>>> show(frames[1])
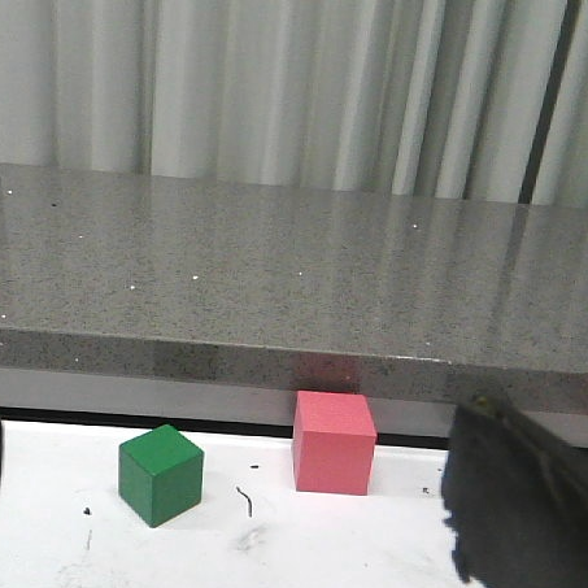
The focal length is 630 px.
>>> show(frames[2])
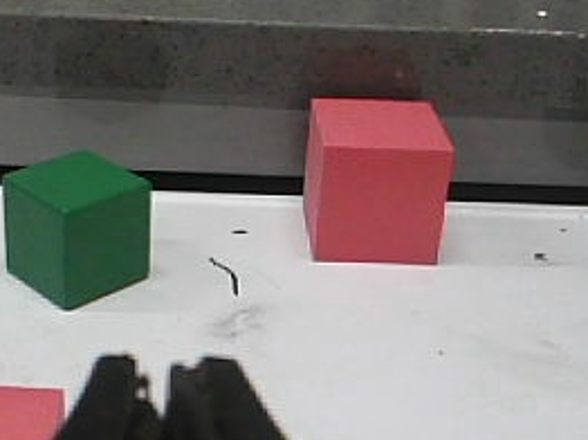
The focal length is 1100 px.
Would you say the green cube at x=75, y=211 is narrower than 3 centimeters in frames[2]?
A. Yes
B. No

B

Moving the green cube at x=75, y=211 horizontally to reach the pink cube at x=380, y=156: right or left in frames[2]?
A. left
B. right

B

